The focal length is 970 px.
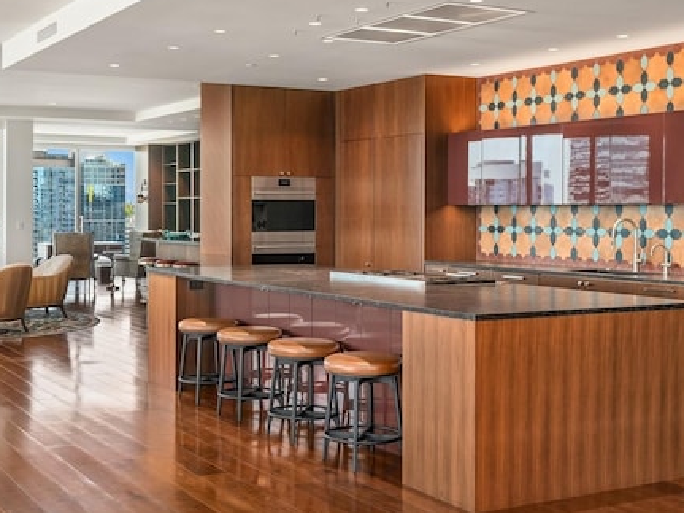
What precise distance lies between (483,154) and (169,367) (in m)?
3.52

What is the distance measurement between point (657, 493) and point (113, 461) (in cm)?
279

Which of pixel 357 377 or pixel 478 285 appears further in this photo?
pixel 478 285

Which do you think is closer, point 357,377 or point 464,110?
point 357,377

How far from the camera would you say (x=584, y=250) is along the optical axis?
8.43 metres

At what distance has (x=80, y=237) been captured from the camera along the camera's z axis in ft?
47.9

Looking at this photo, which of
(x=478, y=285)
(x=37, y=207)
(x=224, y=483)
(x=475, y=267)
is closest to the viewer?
(x=224, y=483)

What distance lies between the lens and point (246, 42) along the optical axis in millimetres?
7344

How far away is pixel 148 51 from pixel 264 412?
319cm

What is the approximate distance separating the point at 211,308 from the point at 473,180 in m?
2.90

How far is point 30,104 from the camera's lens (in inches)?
564

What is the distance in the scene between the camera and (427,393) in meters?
4.67

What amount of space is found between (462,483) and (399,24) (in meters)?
3.43

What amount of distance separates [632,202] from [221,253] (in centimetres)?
408

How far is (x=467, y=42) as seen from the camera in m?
7.47

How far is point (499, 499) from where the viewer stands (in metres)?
4.45

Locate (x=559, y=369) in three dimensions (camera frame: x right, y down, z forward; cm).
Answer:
(102, 53, 462)

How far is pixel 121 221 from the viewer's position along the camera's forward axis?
2005 centimetres

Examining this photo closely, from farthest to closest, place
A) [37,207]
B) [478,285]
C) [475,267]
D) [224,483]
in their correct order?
[37,207] > [475,267] > [478,285] > [224,483]

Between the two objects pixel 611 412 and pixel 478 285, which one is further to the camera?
pixel 478 285

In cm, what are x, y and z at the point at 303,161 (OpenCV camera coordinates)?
(-40, -100, 1012)

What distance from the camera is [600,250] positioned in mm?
8268

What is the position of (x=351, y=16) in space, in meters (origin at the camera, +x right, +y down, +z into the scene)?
(0.06, -1.61, 6.47)
